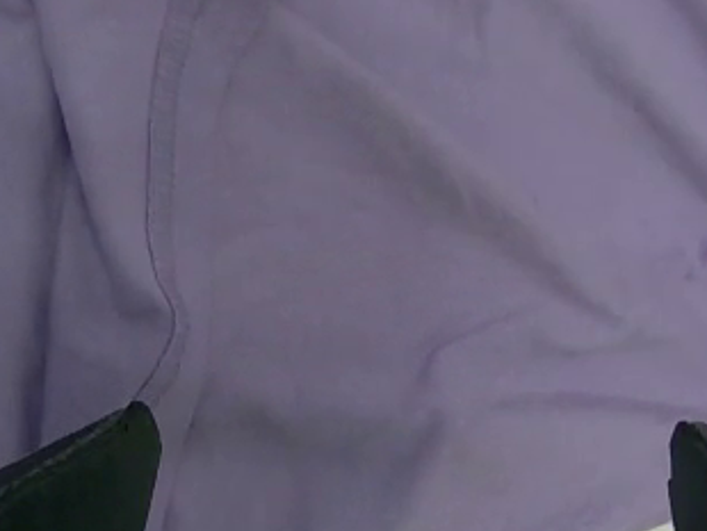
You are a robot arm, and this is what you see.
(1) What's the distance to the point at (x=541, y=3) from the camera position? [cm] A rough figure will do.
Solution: 28 cm
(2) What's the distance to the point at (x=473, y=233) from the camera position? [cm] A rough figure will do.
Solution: 27 cm
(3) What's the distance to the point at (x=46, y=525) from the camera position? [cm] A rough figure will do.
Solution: 11 cm
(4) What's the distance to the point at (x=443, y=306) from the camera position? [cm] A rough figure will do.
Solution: 27 cm
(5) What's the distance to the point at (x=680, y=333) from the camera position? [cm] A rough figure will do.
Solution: 31 cm
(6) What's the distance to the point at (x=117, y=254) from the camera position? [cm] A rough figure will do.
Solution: 23 cm
